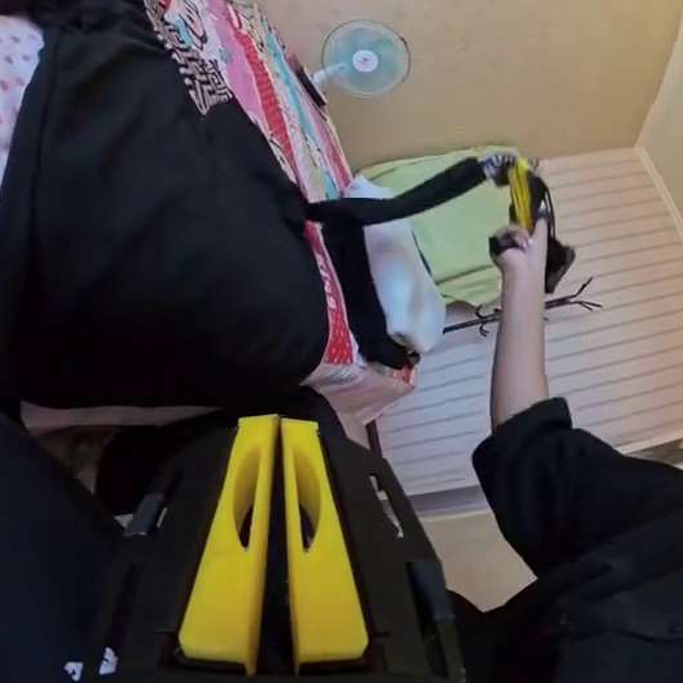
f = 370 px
**Quick one: how much further out is the surface at <424, 377> than the surface at <334, 570>? No need to be exact. Don't use digits.**
Two hundred sixty-one centimetres

**Can you tell me which is farther away, the surface at <450, 303> or the surface at <345, 288>?**
The surface at <450, 303>

**Distance of the surface at <463, 519> from the lens? No need to be exact. Don't use digits.**
One hundred sixty-one centimetres

**By how much does the camera's distance to the surface at <475, 275> exceed its distance to the surface at <117, 198>? No need to be exact. Don't use digits.**
Two hundred fifteen centimetres

